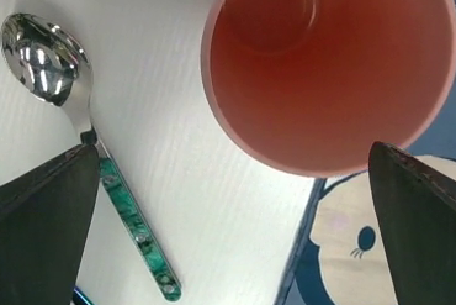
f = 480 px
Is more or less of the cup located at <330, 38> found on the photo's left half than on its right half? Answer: less
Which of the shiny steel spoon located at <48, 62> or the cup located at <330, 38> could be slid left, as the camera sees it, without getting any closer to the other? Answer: the shiny steel spoon
